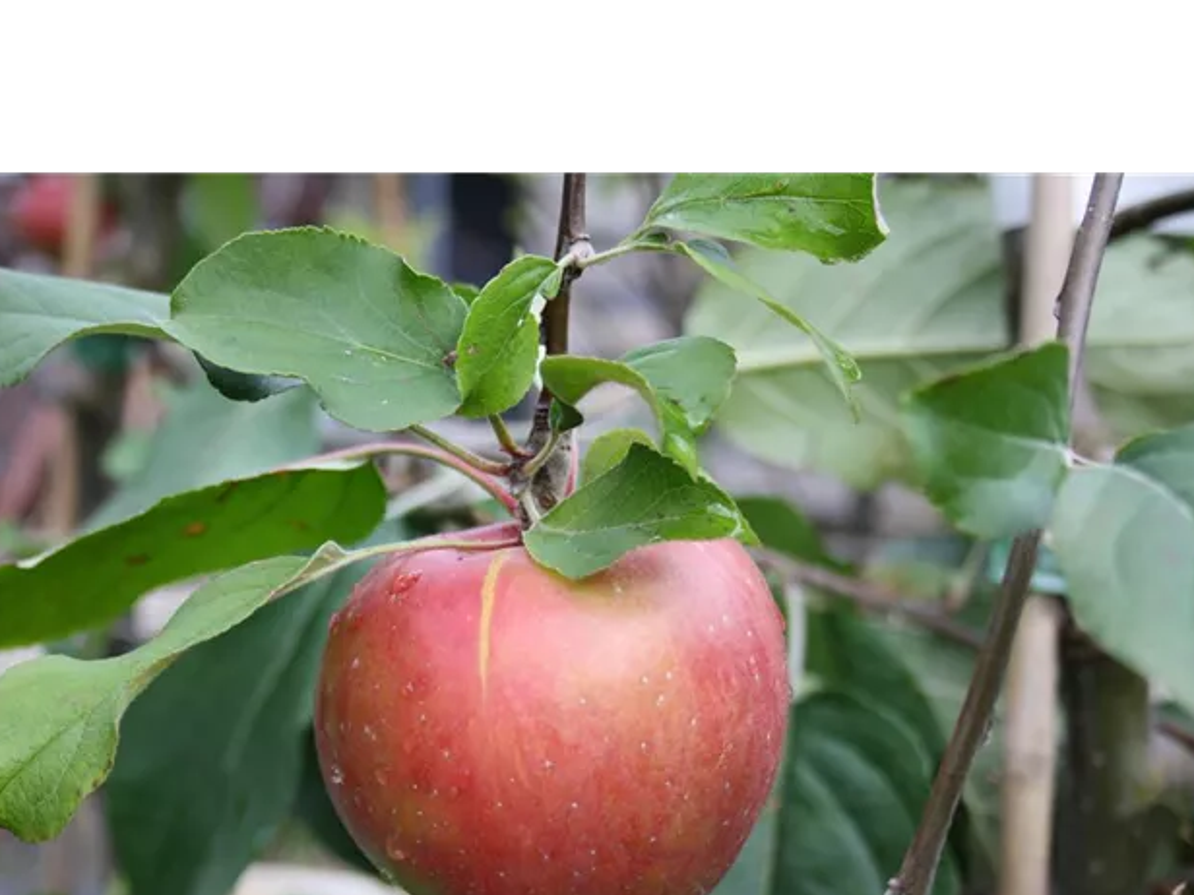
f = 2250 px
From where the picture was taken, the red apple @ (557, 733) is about 13.5 in away.
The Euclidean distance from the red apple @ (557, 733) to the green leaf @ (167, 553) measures 3.8 in.
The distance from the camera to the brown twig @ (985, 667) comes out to 14.2 in.
